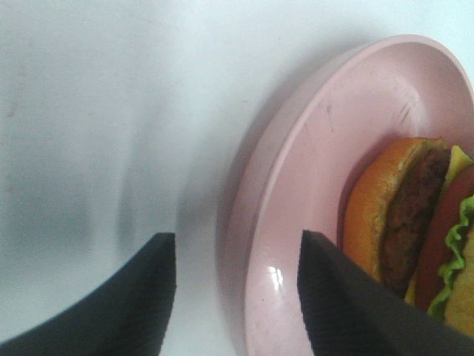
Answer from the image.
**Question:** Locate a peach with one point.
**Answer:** Not in the image

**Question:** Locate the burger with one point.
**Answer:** <415, 222>

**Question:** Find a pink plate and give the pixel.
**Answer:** <311, 170>

